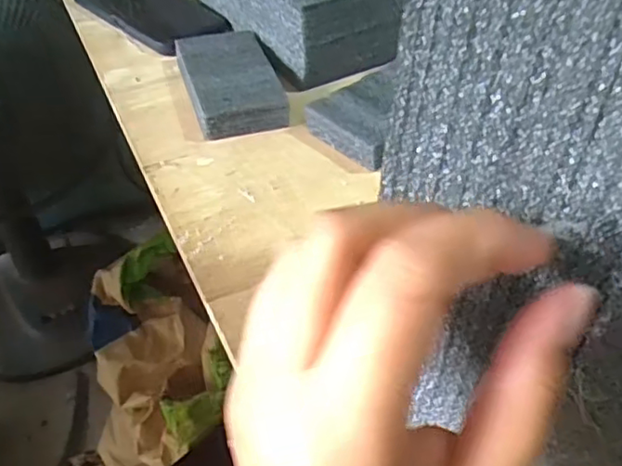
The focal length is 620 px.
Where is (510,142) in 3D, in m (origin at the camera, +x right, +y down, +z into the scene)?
(0.058, -0.027, 0.182)

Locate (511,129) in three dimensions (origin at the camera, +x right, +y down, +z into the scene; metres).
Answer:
(0.058, -0.030, 0.179)

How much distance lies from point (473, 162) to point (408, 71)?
0.035 meters

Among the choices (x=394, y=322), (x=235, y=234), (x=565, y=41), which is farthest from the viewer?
(x=235, y=234)

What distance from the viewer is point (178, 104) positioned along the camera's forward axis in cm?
53.9

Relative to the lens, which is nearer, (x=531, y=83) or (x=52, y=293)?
(x=531, y=83)

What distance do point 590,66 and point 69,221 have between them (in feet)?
4.906

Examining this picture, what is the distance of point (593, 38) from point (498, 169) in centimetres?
4.8

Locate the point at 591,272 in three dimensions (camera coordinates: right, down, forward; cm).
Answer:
(8.7, 1.2, 19.3)

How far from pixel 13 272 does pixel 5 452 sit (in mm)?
382

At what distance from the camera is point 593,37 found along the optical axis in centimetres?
15.3

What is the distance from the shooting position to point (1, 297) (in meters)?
1.335

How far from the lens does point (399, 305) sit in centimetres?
13.5

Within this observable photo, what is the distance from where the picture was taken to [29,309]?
1.291 m

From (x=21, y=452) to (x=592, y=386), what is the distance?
1.244m

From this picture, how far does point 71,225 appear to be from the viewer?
4.946 ft

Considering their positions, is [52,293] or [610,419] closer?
[610,419]

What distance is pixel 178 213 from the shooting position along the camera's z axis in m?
0.447

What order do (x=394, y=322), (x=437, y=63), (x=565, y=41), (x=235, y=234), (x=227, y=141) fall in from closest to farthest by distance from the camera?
(x=394, y=322), (x=565, y=41), (x=437, y=63), (x=235, y=234), (x=227, y=141)

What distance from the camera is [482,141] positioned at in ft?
0.612

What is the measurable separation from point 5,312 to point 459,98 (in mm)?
1348

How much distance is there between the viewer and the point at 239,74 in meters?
0.532

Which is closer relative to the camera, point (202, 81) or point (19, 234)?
point (202, 81)
